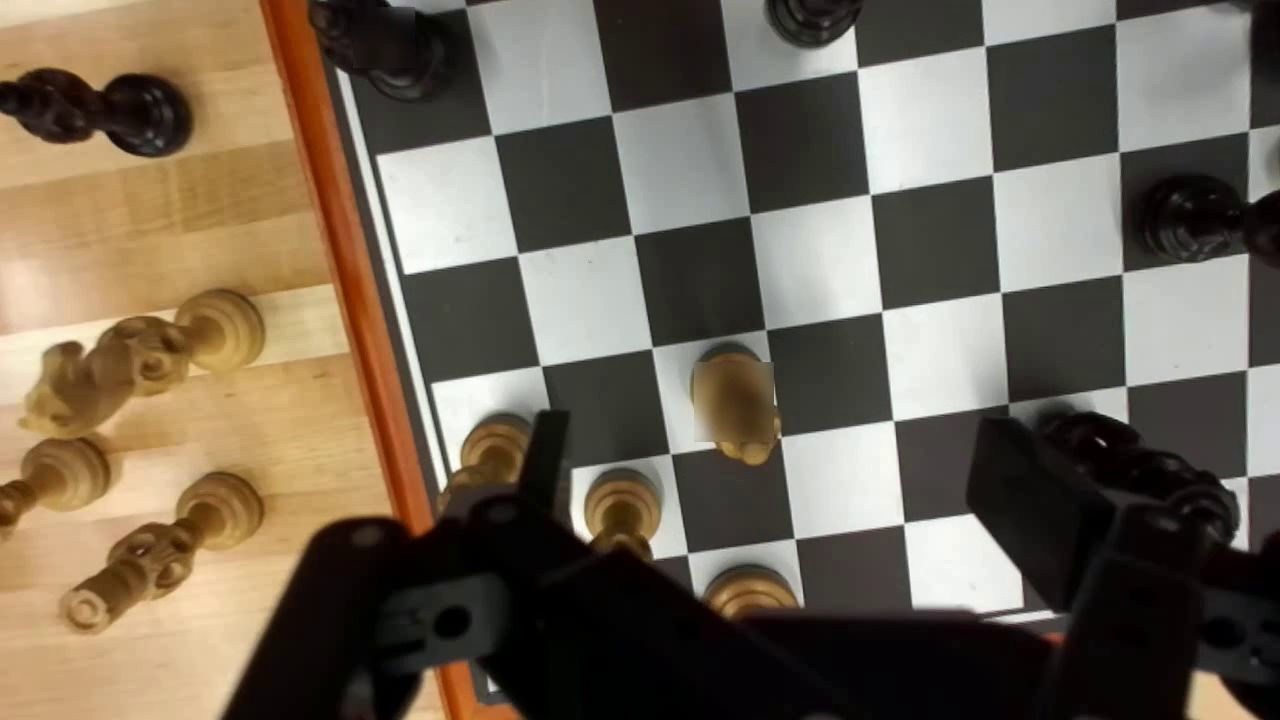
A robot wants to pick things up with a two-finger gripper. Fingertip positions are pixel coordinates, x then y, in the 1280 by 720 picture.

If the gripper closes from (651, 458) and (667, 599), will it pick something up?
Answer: No

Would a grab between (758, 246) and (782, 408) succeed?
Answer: No

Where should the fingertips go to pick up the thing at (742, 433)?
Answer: [[665, 413], [801, 376]]

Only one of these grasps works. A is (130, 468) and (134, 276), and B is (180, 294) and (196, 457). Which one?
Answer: A

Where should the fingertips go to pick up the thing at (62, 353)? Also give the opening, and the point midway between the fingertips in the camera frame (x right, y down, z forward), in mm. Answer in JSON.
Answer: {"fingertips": [[119, 289], [140, 453]], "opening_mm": 52, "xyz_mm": [-156, 4, 224]}

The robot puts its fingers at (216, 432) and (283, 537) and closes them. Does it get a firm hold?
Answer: No

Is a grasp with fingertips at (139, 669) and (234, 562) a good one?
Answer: No

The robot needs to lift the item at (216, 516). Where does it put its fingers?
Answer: [[84, 499], [215, 623]]

